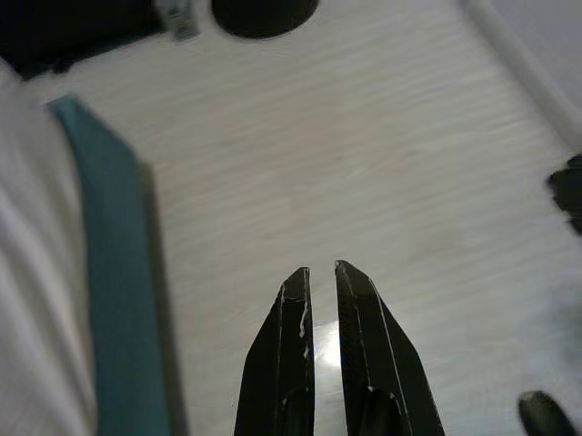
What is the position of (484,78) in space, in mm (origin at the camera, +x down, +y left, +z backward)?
(-319, -434, -839)

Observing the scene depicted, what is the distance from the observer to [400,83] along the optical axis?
864 millimetres

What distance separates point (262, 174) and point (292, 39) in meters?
0.392

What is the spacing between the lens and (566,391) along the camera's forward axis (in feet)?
1.919

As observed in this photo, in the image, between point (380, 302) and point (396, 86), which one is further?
point (396, 86)

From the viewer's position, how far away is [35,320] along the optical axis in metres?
0.386

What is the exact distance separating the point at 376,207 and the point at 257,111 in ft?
1.214

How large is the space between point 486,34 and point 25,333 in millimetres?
1035

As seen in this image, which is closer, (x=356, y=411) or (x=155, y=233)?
(x=356, y=411)

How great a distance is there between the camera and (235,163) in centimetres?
86.2

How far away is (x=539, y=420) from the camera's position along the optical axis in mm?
582

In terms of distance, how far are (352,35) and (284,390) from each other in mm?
1003

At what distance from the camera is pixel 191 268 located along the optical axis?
80.6 cm

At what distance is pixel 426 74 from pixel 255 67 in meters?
0.422

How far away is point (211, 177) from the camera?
0.862 metres

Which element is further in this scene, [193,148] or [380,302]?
[193,148]

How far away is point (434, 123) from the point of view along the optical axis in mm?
827

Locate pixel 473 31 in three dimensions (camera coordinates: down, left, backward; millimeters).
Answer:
(-448, -430, -880)

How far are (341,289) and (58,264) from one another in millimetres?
463

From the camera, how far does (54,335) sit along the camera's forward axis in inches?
15.87

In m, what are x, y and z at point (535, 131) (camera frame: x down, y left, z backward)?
(-0.189, -0.523, -0.797)
